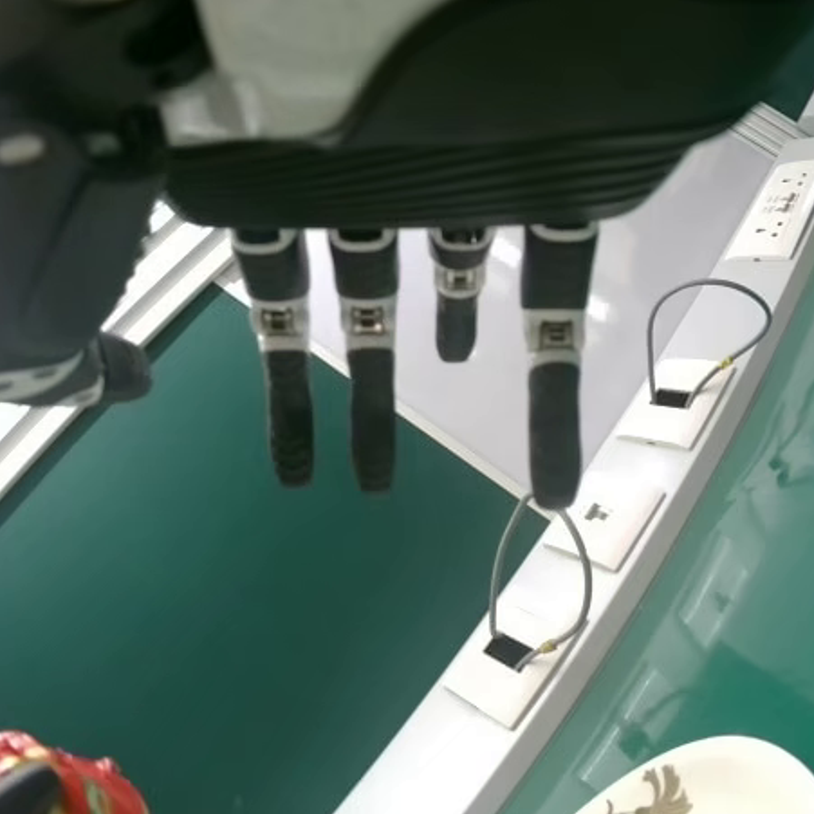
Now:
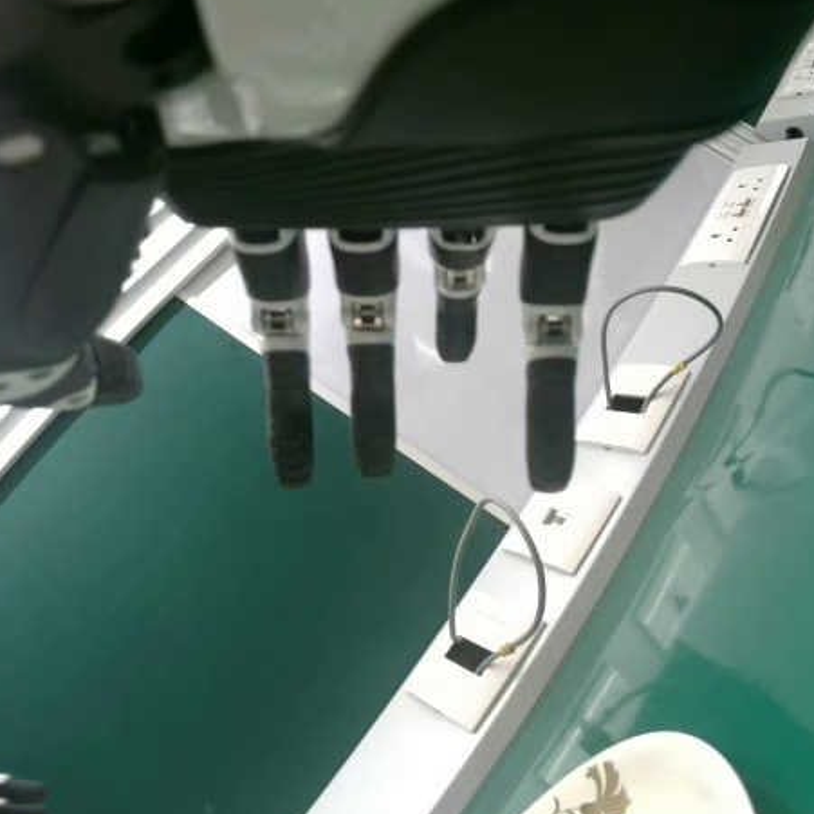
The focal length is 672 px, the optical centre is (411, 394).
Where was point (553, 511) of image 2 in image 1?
[595, 507]
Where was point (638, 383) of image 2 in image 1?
[682, 378]
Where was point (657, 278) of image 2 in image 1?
[702, 272]
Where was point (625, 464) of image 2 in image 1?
[669, 460]
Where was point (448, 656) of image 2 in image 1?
[487, 651]
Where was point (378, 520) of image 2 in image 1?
[415, 512]
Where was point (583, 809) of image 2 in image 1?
[639, 813]
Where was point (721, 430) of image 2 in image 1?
[766, 428]
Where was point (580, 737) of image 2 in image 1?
[618, 736]
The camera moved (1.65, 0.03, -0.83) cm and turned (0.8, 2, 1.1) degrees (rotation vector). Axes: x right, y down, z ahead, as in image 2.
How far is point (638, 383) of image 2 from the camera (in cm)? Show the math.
Same point in image 1: (682, 378)
Lens distortion: too large to triangulate
Depth by eye: about 64.4 cm
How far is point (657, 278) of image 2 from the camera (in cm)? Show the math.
Same point in image 1: (702, 272)
Lens distortion: too large to triangulate
Depth by eye: about 84.3 cm
